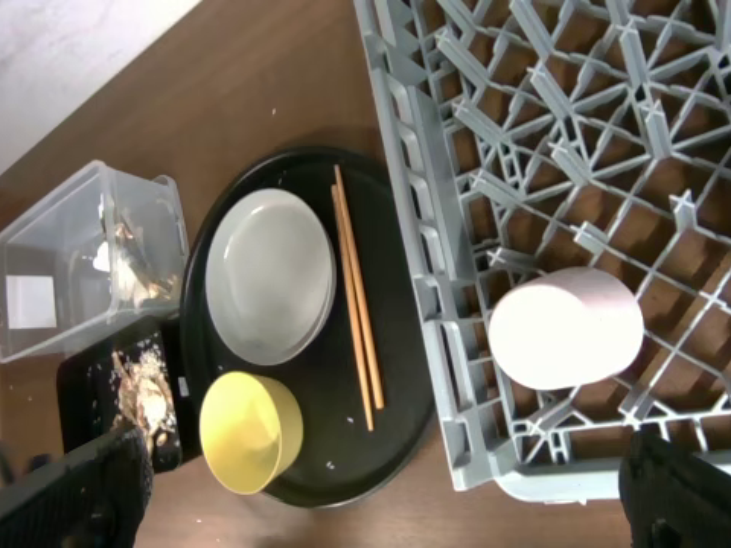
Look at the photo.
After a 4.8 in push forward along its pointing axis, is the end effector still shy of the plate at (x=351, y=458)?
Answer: Yes.
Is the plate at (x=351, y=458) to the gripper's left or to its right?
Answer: I'm going with left.
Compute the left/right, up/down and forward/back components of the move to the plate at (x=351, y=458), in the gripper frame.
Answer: Go 1.3 in left, 11.4 in down and 11.2 in forward.
